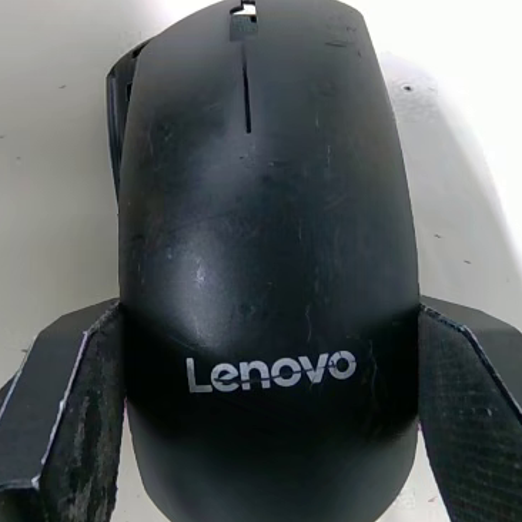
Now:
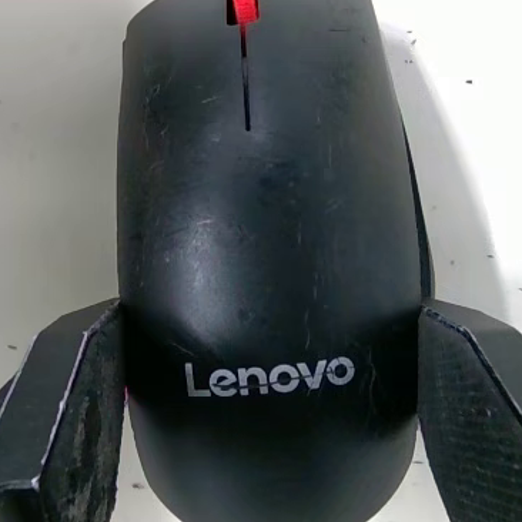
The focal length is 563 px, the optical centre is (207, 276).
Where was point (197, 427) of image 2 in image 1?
moved
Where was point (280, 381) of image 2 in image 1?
moved
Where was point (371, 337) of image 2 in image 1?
moved
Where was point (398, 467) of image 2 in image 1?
on the gripper
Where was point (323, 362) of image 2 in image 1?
moved
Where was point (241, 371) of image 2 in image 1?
moved
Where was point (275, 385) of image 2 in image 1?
moved
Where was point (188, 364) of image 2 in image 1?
moved
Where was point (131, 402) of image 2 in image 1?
on the gripper
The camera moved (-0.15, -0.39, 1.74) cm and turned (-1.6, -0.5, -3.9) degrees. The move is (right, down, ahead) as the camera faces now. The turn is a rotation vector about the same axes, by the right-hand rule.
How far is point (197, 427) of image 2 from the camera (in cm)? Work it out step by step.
Same point in image 1: it moved, so can't triangulate
Depth ≈ 8.7 cm
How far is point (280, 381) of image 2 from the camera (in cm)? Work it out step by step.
Same point in image 1: it moved, so can't triangulate
Depth ≈ 8.3 cm
